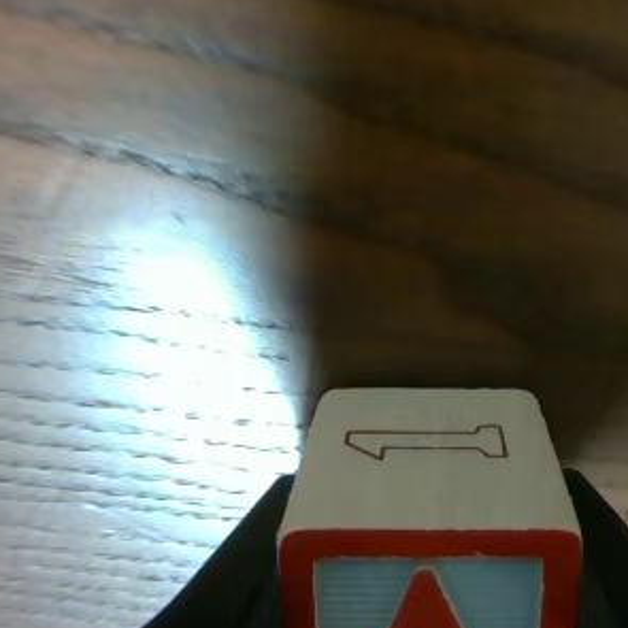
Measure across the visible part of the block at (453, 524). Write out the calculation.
Real size ≈ 3.0 cm
Edges: (282, 524), (577, 524)
Size in pixels = 577 - 282 = 295 px
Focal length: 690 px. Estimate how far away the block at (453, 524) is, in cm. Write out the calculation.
Distance from the camera = focal length × real size / size in pixels = 690 × 3.0 / 295 = 7.0 cm
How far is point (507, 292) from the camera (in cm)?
9.2
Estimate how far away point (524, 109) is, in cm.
8.3
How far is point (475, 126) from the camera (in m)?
0.084
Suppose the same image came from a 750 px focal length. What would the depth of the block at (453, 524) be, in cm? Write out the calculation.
Distance from the camera = focal length × real size / size in pixels = 750 × 3.0 / 295 = 7.6 cm
